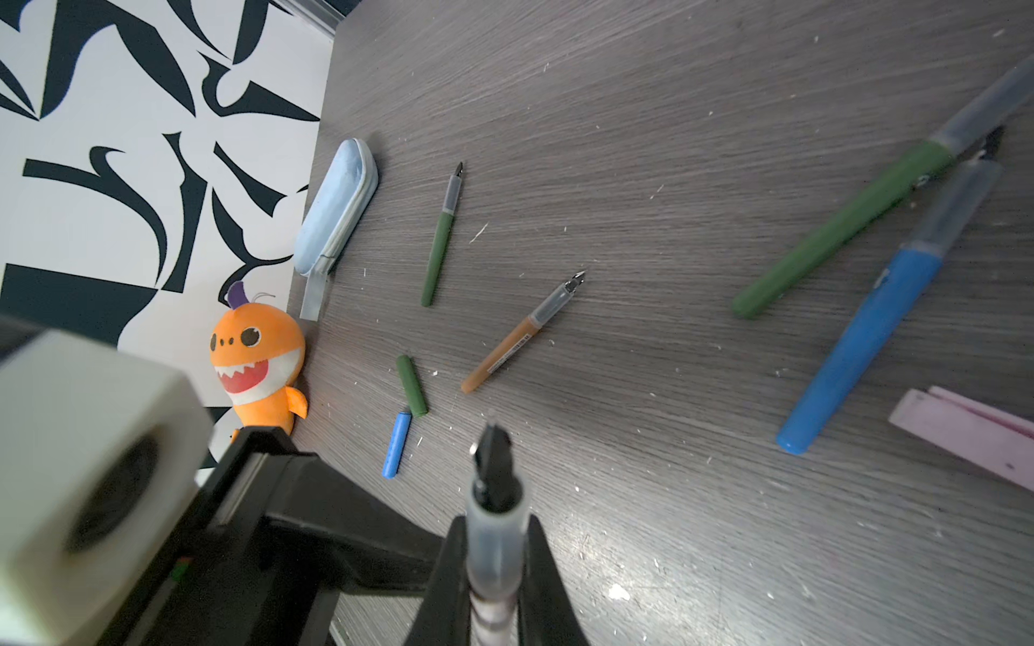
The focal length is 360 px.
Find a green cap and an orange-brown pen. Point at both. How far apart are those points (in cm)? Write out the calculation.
Green cap: at (412, 385), depth ≈ 32.2 cm
Orange-brown pen: at (517, 335), depth ≈ 24.7 cm
Difference across the image ≈ 10.0 cm
Depth difference = 32.2 - 24.7 = 7.5 cm
Distance = √(difference across the image² + depth difference²) = √(10.0² + 7.5²) = 12.5 cm
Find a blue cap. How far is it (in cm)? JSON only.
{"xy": [396, 445], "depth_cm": 32.8}
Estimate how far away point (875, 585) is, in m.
0.130
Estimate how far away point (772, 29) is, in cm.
17.3
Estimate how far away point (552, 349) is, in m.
0.236
